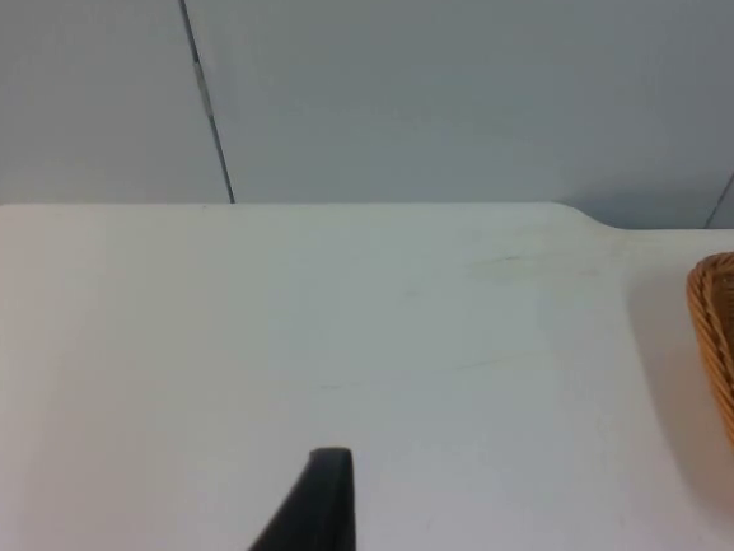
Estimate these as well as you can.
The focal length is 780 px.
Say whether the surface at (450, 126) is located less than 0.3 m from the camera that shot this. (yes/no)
No.
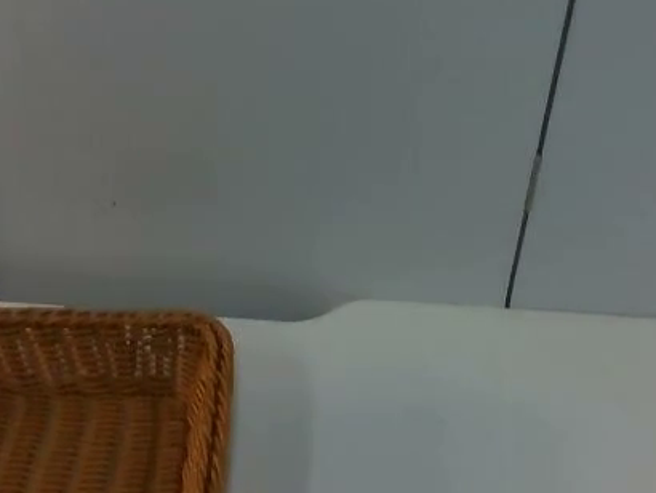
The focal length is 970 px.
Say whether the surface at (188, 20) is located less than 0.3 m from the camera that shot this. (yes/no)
No.
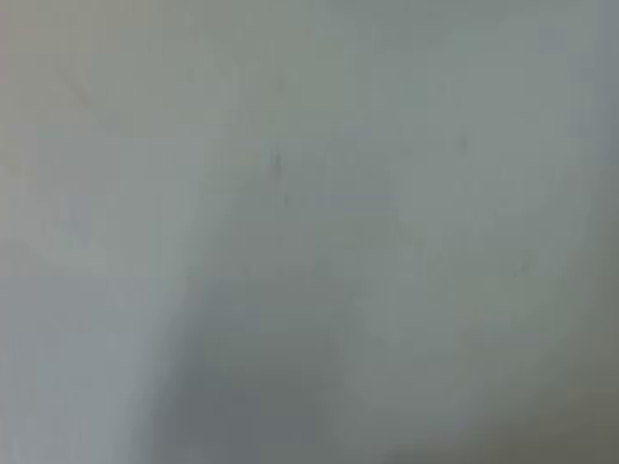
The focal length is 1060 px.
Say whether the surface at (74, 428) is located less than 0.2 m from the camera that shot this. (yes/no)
Yes.
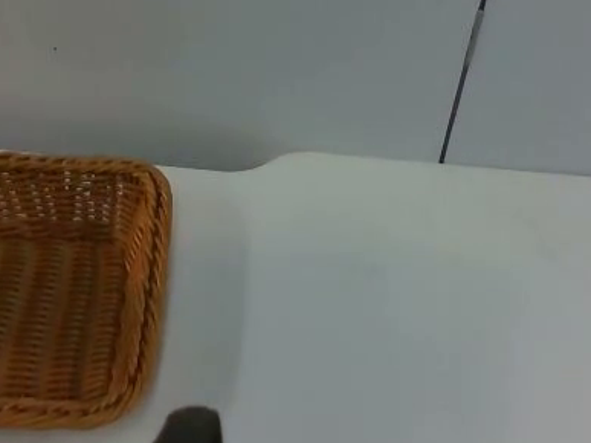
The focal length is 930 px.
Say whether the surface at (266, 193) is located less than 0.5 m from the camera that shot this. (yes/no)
No.
